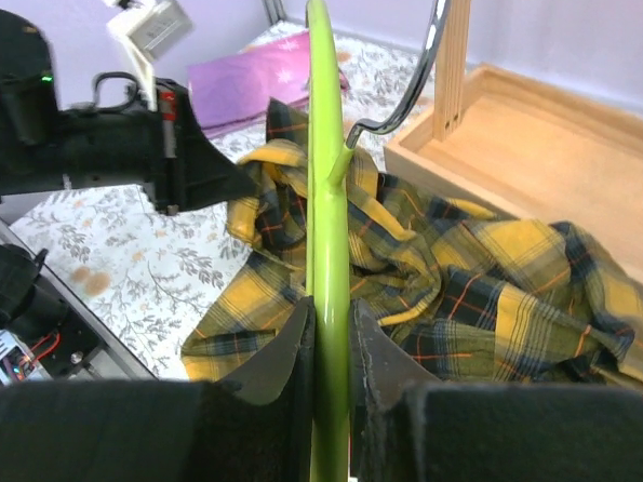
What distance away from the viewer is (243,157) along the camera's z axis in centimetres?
40.0

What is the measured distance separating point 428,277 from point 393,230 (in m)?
0.055

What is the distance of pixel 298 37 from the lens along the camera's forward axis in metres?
0.871

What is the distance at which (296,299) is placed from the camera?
1.556 ft

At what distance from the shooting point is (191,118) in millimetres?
331

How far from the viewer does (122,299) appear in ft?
1.942

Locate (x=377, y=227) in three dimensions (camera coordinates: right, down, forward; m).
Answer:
(0.054, -0.013, 0.402)

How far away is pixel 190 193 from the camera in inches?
14.38

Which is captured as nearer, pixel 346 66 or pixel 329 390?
pixel 329 390

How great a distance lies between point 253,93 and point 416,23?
335 mm

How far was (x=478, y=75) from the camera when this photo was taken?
25.54 inches

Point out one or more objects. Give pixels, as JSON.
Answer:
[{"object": "hanger", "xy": [322, 146]}]

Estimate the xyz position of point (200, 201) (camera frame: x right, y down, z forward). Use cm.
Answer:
(-10.6, -3.4, 37.5)

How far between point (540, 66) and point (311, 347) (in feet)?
2.526

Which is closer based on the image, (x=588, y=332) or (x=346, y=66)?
(x=588, y=332)

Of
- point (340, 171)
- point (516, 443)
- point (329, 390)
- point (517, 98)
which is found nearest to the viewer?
point (516, 443)

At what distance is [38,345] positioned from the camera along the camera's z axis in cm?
55.6

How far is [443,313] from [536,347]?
77mm
